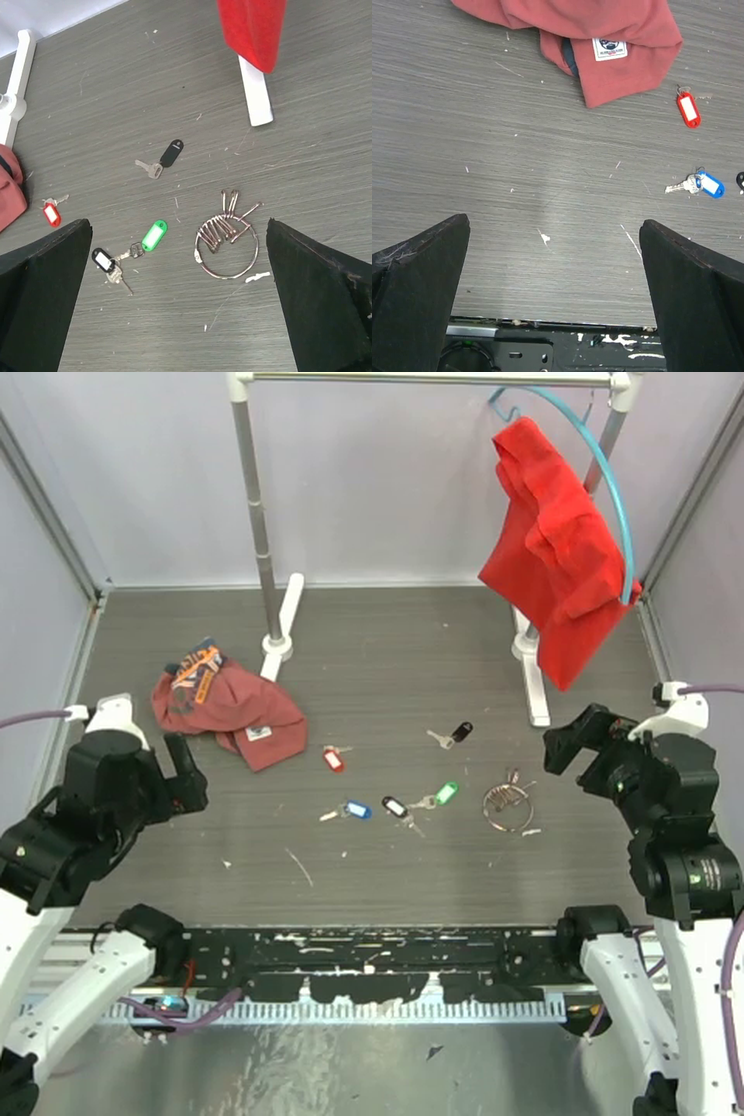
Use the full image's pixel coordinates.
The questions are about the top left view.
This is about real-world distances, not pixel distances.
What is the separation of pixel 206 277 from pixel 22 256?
0.33 metres

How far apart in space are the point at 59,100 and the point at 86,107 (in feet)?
0.25

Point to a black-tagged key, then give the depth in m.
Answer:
[102, 259], 0.455 m

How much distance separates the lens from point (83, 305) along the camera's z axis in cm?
44.9

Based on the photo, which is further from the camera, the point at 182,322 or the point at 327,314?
the point at 182,322

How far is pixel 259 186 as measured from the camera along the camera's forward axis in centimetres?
40.3

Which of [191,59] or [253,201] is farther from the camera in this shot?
[191,59]

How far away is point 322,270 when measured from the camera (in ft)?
0.29

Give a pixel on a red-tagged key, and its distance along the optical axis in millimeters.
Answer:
[52,213], 515 millimeters

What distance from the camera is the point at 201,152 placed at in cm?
44.8

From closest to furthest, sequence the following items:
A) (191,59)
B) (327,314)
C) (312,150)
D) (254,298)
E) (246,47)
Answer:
(327,314) → (246,47) → (254,298) → (312,150) → (191,59)

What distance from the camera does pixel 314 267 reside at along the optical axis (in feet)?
0.31

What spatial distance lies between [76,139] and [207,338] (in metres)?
0.40

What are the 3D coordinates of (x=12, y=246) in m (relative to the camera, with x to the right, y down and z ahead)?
(-0.309, 0.109, 0.533)

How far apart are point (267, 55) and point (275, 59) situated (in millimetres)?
13

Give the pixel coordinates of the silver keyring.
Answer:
(226, 248)

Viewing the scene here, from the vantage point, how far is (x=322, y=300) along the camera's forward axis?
0.298 feet

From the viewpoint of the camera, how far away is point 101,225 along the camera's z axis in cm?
47.6

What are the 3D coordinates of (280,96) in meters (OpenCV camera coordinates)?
(0.133, -0.125, 0.428)

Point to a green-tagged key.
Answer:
[155, 235]

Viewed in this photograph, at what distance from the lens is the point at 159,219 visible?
17.36 inches
